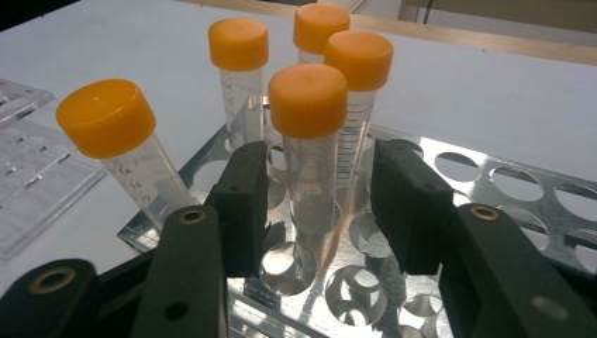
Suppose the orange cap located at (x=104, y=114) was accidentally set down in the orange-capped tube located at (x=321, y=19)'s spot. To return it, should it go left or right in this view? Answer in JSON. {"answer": "left"}
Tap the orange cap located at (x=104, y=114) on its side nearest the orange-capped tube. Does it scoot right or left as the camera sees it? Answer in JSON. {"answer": "left"}
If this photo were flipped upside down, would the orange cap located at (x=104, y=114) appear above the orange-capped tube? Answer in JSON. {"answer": "yes"}
